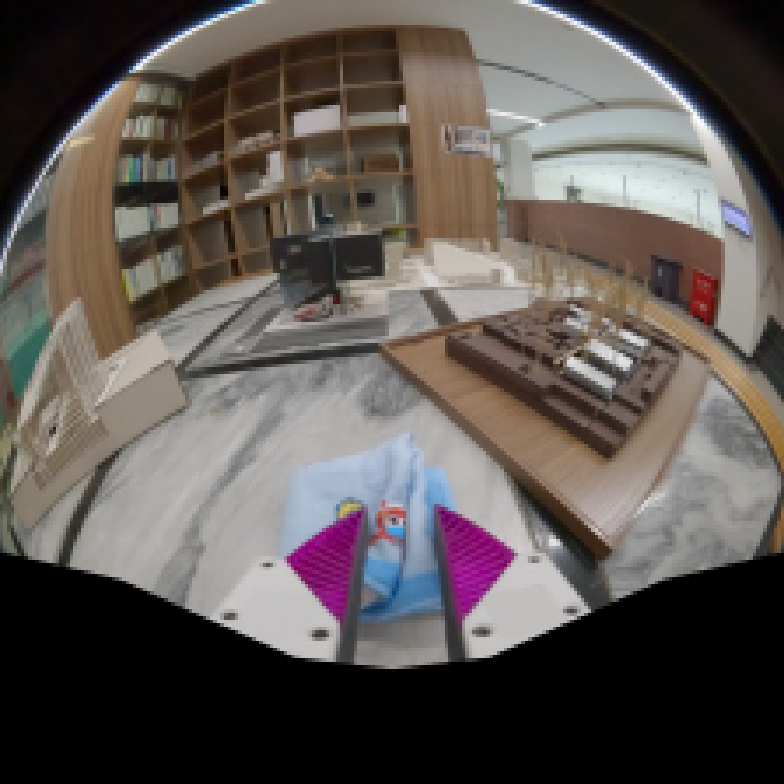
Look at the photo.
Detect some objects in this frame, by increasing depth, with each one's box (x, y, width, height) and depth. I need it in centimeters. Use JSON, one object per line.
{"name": "brown wooden tray", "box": [382, 318, 328, 242], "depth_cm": 21.8}
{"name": "dark brown architectural model", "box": [444, 298, 235, 160], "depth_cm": 34.5}
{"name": "white architectural model", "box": [427, 242, 77, 42], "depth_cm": 95.6}

